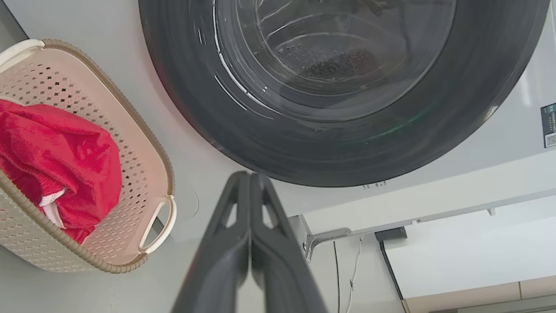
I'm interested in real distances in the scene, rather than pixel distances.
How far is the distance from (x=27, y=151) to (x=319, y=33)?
0.345 metres

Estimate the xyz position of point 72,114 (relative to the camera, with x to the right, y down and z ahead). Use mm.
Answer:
(-251, -50, 398)

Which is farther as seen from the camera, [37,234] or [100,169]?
[100,169]

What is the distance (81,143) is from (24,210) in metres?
0.137

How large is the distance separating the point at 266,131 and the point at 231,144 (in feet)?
0.156

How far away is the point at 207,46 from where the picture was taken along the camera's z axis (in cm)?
39.5

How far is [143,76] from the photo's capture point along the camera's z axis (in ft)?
1.403

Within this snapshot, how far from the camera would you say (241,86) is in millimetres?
426

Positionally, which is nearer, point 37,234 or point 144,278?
point 37,234

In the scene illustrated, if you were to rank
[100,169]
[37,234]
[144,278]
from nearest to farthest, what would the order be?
[37,234] → [100,169] → [144,278]

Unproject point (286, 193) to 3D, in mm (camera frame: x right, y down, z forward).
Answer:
(11, 53, 507)

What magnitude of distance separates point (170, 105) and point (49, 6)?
0.638 ft

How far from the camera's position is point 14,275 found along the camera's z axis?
369 mm

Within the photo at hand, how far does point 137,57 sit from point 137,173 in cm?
16.1

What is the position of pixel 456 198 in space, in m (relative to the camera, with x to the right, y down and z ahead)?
(0.555, 0.131, 1.127)

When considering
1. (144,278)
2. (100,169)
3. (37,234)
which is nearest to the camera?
(37,234)

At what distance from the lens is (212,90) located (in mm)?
412

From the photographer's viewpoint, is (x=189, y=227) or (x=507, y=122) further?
(x=189, y=227)

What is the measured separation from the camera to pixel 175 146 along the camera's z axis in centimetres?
48.2

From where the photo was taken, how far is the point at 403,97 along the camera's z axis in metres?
0.411

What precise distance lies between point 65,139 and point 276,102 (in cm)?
25.3

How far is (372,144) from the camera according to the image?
16.96 inches

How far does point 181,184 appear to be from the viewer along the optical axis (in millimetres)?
521
